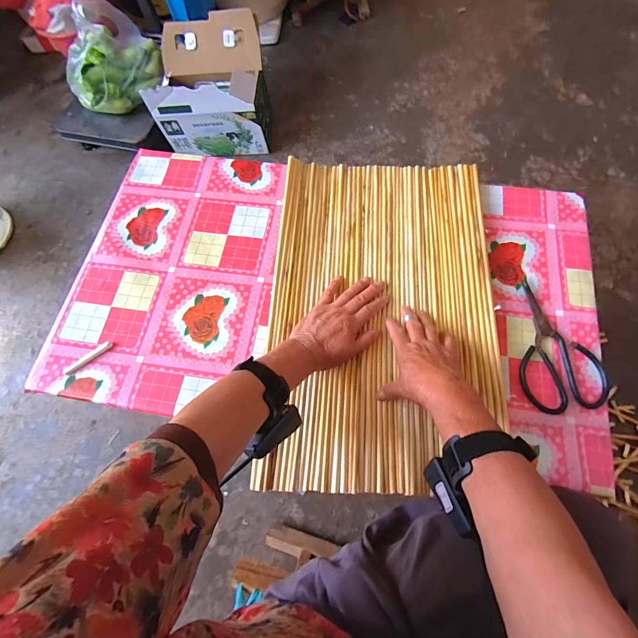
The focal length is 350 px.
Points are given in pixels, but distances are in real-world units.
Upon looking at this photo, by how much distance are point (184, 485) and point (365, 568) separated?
221 mm

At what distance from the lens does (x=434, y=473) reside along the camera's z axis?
359mm

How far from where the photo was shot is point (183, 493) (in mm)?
254

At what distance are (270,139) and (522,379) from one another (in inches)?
37.97

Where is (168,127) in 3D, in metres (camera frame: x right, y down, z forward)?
(-0.413, -0.535, 0.961)

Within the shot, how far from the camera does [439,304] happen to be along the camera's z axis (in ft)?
1.67

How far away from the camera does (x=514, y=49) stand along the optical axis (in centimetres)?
108.8

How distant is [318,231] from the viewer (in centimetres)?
56.4

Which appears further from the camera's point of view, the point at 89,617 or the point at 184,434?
the point at 184,434

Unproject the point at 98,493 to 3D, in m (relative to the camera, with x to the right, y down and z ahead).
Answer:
(-0.131, 0.104, 0.226)

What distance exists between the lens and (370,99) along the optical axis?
1.07 m

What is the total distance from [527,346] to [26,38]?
6.150 feet

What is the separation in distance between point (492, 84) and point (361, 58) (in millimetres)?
436

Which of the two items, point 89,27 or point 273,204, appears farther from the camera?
point 89,27

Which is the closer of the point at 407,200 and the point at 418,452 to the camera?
the point at 418,452

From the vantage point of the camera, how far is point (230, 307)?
548 mm

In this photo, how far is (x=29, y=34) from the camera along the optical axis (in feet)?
4.13

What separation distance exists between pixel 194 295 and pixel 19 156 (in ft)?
3.59

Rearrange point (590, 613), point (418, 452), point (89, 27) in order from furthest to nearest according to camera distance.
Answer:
point (89, 27) → point (418, 452) → point (590, 613)

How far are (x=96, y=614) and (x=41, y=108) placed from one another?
5.254 feet

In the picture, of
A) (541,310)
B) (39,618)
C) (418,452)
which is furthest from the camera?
(541,310)

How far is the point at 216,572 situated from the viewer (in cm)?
71.5

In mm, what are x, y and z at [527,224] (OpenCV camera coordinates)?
(337, -153, 539)
